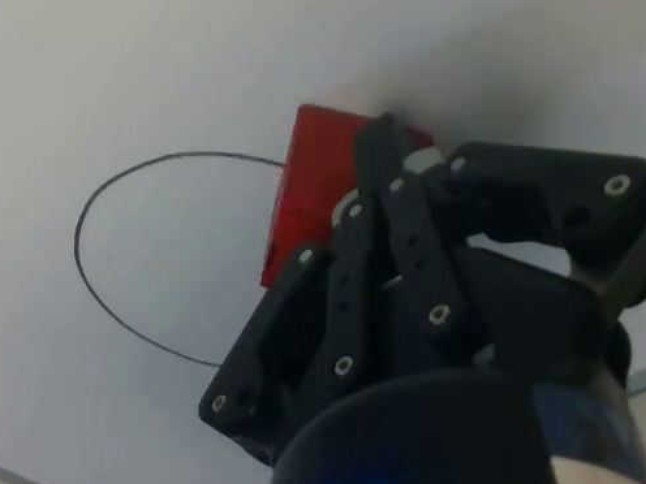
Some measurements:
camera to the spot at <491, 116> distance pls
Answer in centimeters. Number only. 28.5
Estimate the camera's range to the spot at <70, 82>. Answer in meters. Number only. 0.292
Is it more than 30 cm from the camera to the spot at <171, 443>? yes
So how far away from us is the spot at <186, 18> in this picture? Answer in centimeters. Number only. 26.8
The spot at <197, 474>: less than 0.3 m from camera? no
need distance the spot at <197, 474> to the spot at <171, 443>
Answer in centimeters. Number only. 4.2
